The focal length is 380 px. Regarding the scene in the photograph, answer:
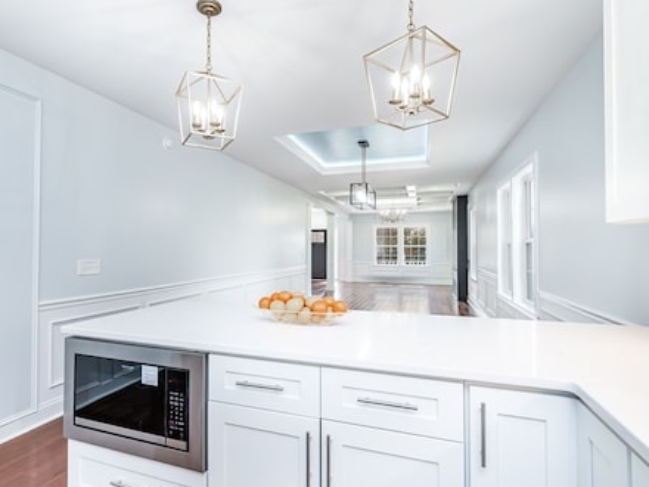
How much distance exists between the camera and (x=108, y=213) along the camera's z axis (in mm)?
3046

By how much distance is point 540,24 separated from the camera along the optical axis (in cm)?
222

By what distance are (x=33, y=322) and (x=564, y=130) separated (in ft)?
13.0

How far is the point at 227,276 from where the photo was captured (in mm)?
5017

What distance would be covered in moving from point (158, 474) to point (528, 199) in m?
4.18

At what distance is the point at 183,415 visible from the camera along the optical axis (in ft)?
4.59

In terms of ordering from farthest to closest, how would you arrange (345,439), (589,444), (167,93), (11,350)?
1. (167,93)
2. (11,350)
3. (345,439)
4. (589,444)

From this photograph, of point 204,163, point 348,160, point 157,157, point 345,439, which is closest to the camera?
point 345,439

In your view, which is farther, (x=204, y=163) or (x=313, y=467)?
(x=204, y=163)

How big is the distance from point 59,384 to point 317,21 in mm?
3020

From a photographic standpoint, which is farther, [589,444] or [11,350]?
[11,350]

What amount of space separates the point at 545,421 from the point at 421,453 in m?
0.36

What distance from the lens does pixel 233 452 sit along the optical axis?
1.37 m

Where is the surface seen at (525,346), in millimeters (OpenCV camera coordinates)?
(705, 367, 1454)

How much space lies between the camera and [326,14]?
6.64 ft

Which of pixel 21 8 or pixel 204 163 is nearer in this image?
pixel 21 8

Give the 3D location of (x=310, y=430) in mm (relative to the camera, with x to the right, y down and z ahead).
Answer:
(-57, 633, 1294)

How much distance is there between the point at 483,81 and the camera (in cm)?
296

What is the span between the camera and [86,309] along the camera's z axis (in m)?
2.83

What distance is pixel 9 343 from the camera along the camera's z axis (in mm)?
2264

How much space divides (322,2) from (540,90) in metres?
2.04

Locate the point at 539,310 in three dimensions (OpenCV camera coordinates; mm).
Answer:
(1780, 570, 3454)

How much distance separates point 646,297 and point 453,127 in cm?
255
